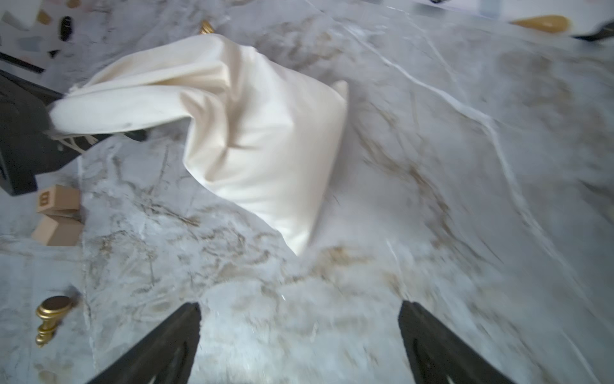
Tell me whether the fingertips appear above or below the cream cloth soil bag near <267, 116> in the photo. Below.
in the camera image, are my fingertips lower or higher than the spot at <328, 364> Higher.
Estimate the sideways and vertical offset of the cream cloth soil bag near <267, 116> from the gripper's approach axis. Left: 3.2 cm, up: 5.9 cm.
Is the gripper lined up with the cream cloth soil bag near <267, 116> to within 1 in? No.
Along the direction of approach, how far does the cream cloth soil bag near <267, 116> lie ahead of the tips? About 12.9 cm.
